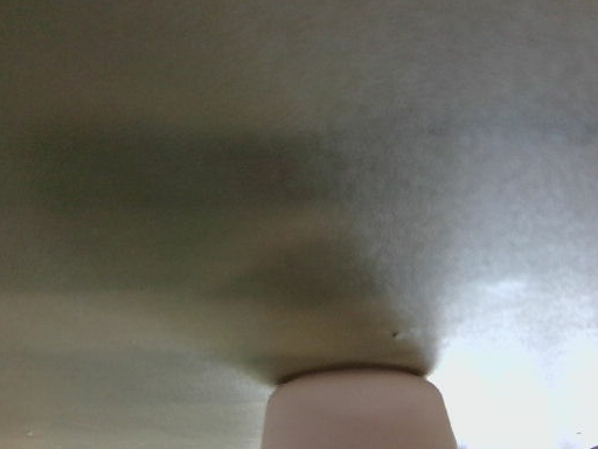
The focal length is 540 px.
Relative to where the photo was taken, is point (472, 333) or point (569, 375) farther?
point (569, 375)

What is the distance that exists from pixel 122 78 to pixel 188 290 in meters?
0.056

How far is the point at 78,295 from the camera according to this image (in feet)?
0.337

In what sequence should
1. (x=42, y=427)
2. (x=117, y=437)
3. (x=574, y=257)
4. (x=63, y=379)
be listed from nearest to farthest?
(x=574, y=257) < (x=63, y=379) < (x=42, y=427) < (x=117, y=437)

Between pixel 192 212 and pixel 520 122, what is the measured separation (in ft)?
0.143

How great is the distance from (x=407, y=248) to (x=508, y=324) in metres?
0.054

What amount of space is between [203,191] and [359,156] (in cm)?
2.1

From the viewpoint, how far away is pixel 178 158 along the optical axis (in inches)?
2.54

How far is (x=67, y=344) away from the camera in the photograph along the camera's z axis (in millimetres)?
130

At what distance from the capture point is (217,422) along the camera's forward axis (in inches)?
9.91

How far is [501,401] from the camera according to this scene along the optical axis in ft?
0.737

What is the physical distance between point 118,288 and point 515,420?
24.3 centimetres

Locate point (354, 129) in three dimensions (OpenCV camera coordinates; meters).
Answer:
(0.006, -0.011, 0.061)

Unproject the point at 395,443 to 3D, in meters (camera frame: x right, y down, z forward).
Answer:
(0.026, 0.058, 0.144)

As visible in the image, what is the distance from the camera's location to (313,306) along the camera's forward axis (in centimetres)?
11.3

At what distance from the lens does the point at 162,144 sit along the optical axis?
62mm

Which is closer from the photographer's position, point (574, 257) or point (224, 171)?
point (224, 171)

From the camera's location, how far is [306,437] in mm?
149

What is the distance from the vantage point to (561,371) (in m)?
0.176

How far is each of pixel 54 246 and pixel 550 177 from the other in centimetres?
7.3

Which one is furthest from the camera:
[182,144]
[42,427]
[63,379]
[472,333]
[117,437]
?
[117,437]

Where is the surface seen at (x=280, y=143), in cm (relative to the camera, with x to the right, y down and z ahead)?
(-0.2, -0.9, 6.3)

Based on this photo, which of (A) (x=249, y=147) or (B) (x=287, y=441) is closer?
(A) (x=249, y=147)
